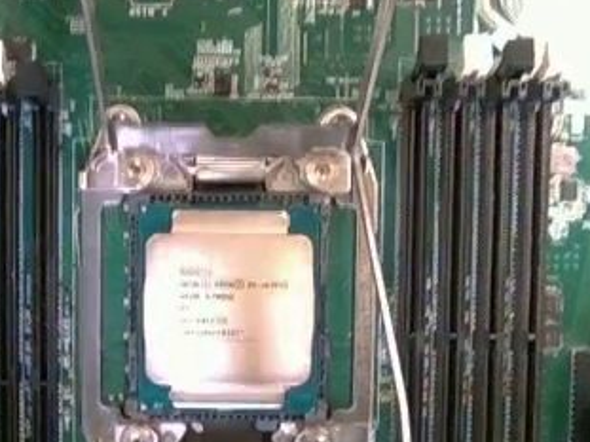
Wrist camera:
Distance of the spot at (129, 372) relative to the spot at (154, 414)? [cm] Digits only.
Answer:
1.3
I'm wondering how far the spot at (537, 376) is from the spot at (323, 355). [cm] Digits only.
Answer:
5.7
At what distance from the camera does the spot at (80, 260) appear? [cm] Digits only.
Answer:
19.1
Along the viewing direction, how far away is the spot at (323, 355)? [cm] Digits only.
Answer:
19.3
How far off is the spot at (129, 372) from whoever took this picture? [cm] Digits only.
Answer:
19.0
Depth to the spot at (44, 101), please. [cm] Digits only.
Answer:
18.2
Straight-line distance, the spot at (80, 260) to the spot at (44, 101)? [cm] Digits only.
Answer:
4.2
